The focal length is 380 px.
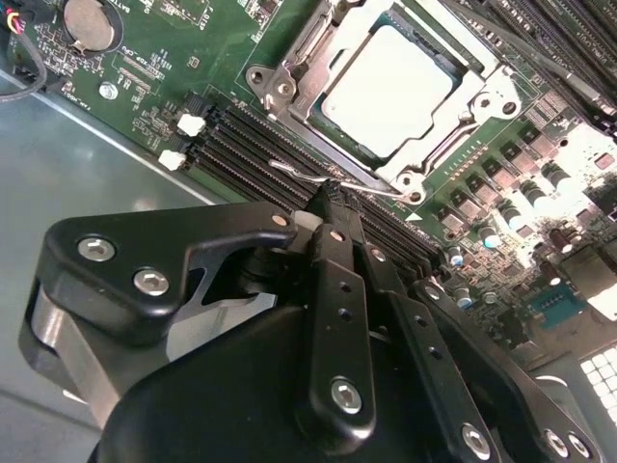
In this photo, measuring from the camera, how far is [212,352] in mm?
68

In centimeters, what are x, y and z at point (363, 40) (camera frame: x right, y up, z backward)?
(2.2, 7.3, -14.7)

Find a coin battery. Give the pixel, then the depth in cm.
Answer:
[92,22], 15.2 cm

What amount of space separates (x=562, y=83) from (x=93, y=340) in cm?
18.4

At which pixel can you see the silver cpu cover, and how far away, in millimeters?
[482,101], 158 millimeters

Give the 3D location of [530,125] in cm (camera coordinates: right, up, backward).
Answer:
(9.8, 4.6, -16.7)

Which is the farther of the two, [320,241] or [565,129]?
[565,129]

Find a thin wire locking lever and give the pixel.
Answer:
(294, 171)

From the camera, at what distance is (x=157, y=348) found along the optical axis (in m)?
0.071

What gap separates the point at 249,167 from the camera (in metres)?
0.187

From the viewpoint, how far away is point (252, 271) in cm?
10.8

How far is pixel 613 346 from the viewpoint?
0.187m

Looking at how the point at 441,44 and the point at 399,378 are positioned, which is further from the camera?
the point at 441,44

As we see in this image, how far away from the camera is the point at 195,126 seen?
16.2cm

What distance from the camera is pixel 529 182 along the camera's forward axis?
18.1 centimetres

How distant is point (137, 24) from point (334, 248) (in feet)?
0.419

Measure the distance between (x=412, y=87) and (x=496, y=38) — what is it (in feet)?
0.120

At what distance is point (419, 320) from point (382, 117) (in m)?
0.098

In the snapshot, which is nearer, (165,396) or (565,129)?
(165,396)

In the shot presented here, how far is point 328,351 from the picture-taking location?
7.0 cm
